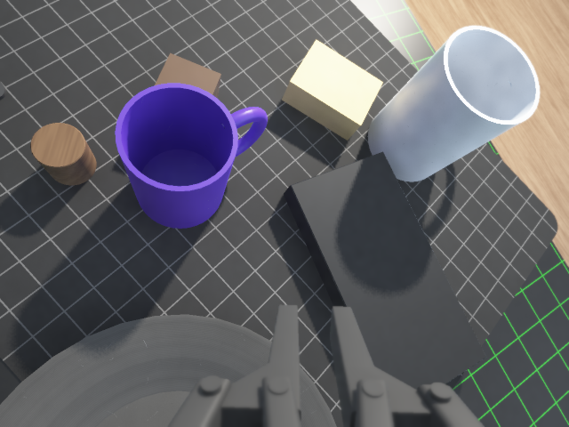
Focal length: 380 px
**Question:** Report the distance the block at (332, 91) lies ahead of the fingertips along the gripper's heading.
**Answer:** 24.6 centimetres.

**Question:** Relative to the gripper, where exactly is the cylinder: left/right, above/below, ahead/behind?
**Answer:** 16.1 centimetres left, 2.7 centimetres up, 14.9 centimetres forward.

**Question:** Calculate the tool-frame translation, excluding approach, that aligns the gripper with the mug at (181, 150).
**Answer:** 9.6 centimetres left, 1.8 centimetres up.

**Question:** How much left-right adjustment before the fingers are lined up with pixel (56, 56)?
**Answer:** 19.9 centimetres left.

